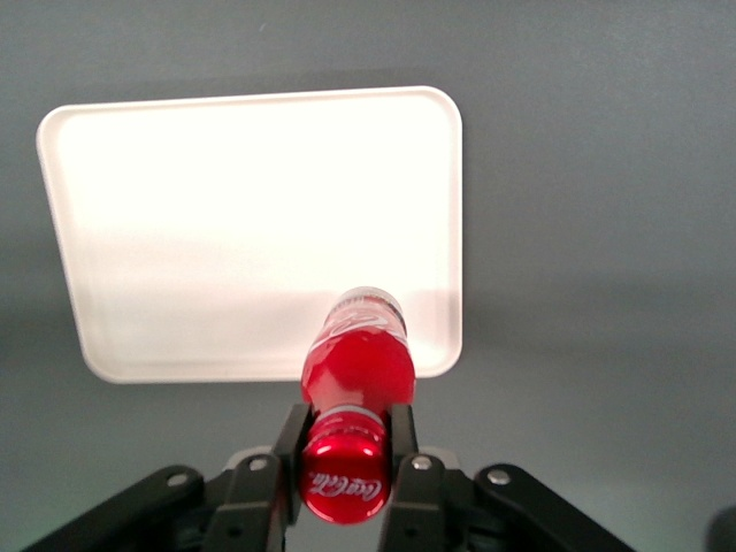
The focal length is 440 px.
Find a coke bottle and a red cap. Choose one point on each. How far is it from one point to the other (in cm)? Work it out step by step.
Coke bottle: pixel (359, 367), depth: about 17.4 cm
Red cap: pixel (346, 466), depth: about 12.4 cm
Difference in the image plane: about 1.8 cm
Depth difference = 17.4 - 12.4 = 5.0 cm
Total distance = sqrt(difference in the image plane^2 + depth difference^2) = sqrt(1.8^2 + 5.0^2) = 5.3 cm
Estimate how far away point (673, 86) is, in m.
0.377
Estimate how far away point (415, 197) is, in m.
0.405
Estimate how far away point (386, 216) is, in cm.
41.0
